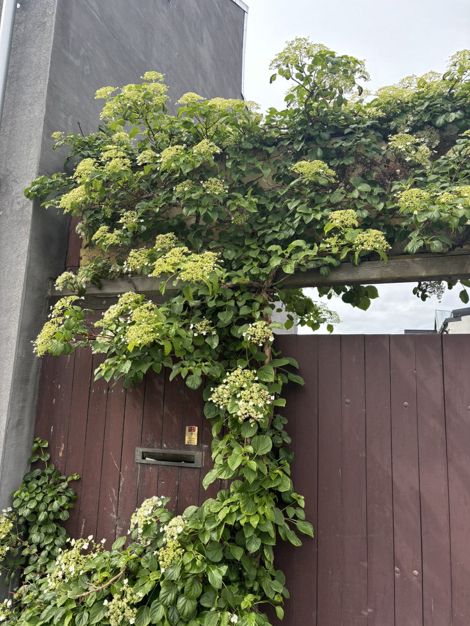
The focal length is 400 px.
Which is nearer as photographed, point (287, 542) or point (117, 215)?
point (287, 542)

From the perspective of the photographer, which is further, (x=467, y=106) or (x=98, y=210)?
(x=98, y=210)

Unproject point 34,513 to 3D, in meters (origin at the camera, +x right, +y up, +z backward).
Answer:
(-1.14, -1.14, -2.28)

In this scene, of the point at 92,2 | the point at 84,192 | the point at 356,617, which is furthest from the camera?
the point at 92,2

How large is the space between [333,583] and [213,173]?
222cm

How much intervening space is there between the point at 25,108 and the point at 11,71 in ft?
1.07

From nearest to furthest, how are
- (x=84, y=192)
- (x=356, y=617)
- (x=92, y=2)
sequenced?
(x=356, y=617) → (x=84, y=192) → (x=92, y=2)

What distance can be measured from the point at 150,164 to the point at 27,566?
2347mm

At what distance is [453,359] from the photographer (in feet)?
6.25

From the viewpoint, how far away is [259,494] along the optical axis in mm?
1758

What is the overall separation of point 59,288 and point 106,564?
1513 mm

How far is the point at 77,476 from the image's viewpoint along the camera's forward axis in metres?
2.32

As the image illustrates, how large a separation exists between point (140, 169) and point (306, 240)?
122 centimetres

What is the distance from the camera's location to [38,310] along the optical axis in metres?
2.57

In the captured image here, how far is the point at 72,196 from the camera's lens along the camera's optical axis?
226cm

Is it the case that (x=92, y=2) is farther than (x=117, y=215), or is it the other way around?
(x=92, y=2)

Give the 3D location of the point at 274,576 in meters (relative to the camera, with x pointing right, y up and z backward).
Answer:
(0.18, -1.22, -1.85)

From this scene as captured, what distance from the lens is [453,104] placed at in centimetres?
200

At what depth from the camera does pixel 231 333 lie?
1977mm

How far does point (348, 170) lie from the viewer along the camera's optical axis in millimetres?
2186

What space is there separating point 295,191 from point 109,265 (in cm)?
122

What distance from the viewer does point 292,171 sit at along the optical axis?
7.27 feet

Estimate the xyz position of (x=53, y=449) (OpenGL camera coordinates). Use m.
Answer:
(-1.11, -0.83, -2.45)
